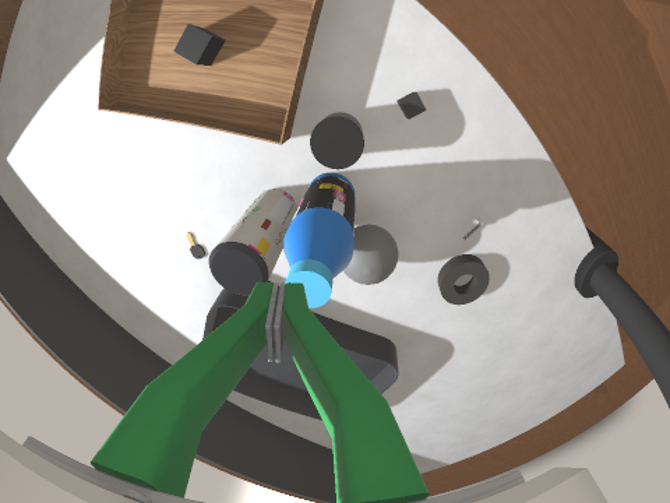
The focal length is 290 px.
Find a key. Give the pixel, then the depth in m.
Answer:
(194,248), 0.379 m

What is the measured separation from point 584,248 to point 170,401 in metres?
0.50

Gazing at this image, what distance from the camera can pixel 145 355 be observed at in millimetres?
521

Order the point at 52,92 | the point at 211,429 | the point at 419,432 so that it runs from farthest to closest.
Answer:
1. the point at 419,432
2. the point at 211,429
3. the point at 52,92

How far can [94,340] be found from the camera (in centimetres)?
44.5

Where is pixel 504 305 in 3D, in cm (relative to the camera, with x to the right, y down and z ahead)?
(25.8, 8.5, 39.4)

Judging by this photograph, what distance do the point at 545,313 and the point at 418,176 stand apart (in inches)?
13.15

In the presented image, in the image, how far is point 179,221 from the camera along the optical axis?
36.3 cm

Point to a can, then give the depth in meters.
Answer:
[253, 242], 0.226 meters

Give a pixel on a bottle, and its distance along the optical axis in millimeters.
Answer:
(321,236), 203 millimeters

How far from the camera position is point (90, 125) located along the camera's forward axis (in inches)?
11.50

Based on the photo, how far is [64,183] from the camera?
1.130ft

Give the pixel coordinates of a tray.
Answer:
(231, 7)

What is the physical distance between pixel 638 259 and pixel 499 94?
6.225 feet

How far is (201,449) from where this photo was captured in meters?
0.47

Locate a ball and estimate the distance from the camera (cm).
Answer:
[371,254], 29.3 cm

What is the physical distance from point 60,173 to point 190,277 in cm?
31.0

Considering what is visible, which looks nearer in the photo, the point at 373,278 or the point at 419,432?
the point at 373,278

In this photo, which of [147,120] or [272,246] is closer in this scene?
[272,246]

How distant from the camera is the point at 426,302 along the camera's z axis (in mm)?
398

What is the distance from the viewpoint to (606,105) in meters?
0.77

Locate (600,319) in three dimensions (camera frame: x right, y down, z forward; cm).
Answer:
(52.6, 14.6, 40.7)

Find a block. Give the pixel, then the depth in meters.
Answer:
(411, 105), 0.253 meters
